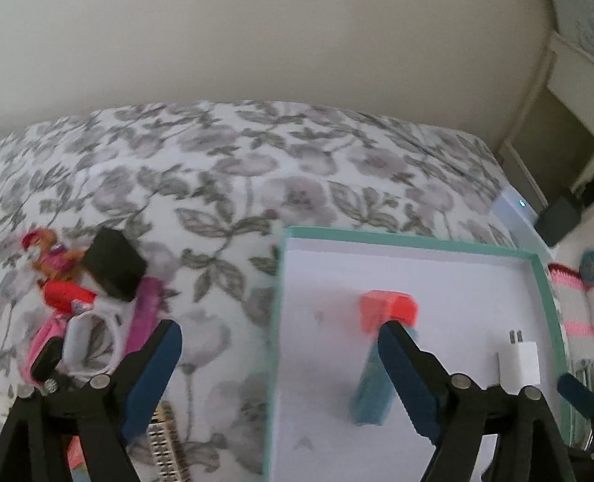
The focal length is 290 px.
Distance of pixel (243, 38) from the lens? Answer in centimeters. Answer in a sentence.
From where the picture was taken, pixel (243, 38) is about 34.3 centimeters away.

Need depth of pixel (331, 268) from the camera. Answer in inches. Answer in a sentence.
Pixel (331, 268) appears at a camera distance of 9.3 inches.

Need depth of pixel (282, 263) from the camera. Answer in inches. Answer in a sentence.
Pixel (282, 263) has a depth from the camera of 8.4 inches.

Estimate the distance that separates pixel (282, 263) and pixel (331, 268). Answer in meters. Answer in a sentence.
Pixel (282, 263) and pixel (331, 268) sit about 0.047 meters from each other.

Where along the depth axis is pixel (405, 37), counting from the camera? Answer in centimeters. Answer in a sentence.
Pixel (405, 37) is at a depth of 33.6 centimeters.

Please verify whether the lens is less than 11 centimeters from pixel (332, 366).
No

